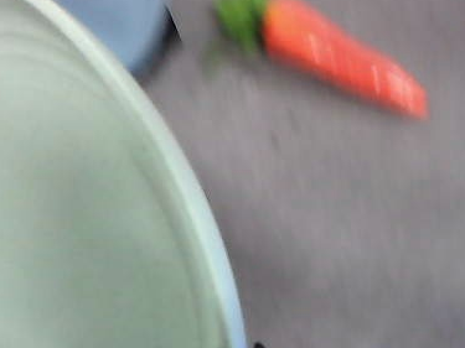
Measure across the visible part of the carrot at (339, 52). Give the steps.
Actual size ≈ 18.6 cm
Opposite edges: (215, 1), (420, 86)
Apparent size = √((420 − 215)² + (86 − 1)²) = 222 px
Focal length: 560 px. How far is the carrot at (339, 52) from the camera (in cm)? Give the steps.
Depth = focal length × actual size / apparent size = 560 × 18.6 / 222 = 46.9 cm
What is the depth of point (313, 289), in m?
0.398
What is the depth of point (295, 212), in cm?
41.9
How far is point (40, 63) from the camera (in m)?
0.142
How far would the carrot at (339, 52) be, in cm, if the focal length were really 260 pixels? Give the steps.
Depth = focal length × actual size / apparent size = 260 × 18.6 / 222 = 21.8 cm
